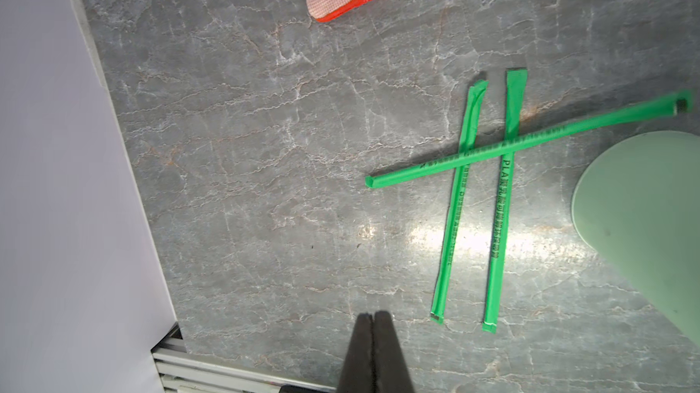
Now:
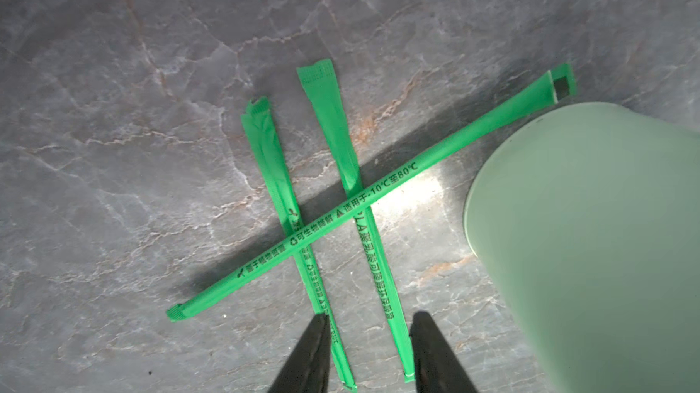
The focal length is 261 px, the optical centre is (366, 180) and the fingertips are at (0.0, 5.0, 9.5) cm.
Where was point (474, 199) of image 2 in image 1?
[587, 177]
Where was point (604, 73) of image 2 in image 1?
[695, 115]
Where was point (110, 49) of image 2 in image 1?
[421, 41]
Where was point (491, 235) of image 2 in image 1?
[598, 207]
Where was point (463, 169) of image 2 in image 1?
[583, 155]
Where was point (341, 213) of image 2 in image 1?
[499, 147]
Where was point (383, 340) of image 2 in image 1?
[478, 281]
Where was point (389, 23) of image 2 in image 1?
[565, 58]
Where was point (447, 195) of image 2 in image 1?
[567, 171]
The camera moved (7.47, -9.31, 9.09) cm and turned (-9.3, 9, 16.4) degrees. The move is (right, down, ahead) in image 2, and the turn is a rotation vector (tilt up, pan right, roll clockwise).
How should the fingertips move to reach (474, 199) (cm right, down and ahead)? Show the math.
In image 1: (587, 177)
Lens distortion: small
With the camera's turn undone = (587, 177) rotated by (9.3, -9, -16.4) degrees = (516, 85)
Disparity in y = 85 - 199 = -114 px
Pixels from centre = 85 - 180 = -95 px
Depth = (focal length · move down - pixels from centre · move ahead) / disparity = (261 · (-9.31) - (-95) · 9.09) / (-114) = (-2429.91 - (-863.55)) / (-114) = -1566.36 / (-114) = 13.7 cm
Right of the camera = (x - centre x) · depth / focal length = (474 - 366) · 13.7 / 261 = 5.7 cm
Down from the camera = (y - centre y) · depth / focal length = (199 - 180) · 13.7 / 261 = 1.0 cm
From the fingertips = (right, down, depth) - fingertips = (5.7, 1.0, 13.7) - (0.0, 5.0, 9.5) = (5.7, -4.0, 4.2) cm
Between the fingers? no
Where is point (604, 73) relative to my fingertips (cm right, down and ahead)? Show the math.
In image 1: (695, 115)
Lens distortion: small
With the camera's turn undone = (695, 115) rotated by (9.3, -9, -16.4) degrees = (593, 3)
Disparity in y = 3 - 73 = -70 px
Pixels from centre = 3 - 180 = -177 px
Depth = (focal length · move down - pixels from centre · move ahead) / disparity = (261 · (-9.31) - (-177) · 9.09) / (-70) = (-2429.91 - (-1608.93)) / (-70) = -820.98 / (-70) = 11.7 cm
Right of the camera ≈ 10.7 cm
Down from the camera ≈ -4.5 cm
From the fingertips = (right, down, depth) - fingertips = (10.7, -4.5, 11.7) - (0.0, 5.0, 9.5) = (10.7, -9.5, 2.2) cm
Between the fingers? no
